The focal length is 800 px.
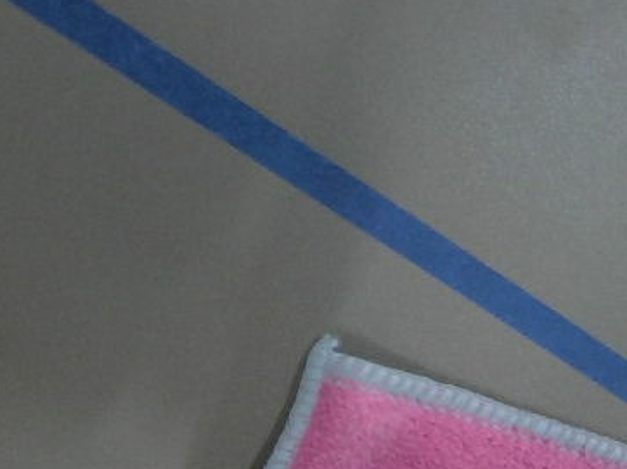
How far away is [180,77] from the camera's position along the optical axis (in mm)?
186

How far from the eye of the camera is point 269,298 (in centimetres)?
19.2

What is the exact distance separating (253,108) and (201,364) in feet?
0.20

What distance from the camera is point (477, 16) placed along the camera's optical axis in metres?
0.20

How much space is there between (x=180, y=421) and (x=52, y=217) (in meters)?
0.06

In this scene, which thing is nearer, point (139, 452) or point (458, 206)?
point (139, 452)

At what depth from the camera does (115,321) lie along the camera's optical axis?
18.3 centimetres

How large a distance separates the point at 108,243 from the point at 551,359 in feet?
0.39

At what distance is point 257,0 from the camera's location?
0.19 metres

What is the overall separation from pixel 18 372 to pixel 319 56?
0.10 m

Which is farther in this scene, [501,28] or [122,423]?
[501,28]

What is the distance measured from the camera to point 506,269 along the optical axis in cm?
20.9

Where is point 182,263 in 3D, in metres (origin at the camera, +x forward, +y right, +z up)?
(0.186, -0.030, -0.007)

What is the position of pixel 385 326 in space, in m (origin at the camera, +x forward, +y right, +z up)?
(0.200, 0.018, -0.023)

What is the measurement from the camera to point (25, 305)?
0.18m

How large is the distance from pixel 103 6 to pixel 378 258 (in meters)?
0.09

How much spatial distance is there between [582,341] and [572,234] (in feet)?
0.10

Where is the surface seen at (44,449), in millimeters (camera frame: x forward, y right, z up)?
(179, -59, -47)

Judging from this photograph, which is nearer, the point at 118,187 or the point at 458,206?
the point at 118,187

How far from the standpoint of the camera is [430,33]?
0.20 m

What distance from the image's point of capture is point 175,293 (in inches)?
7.33
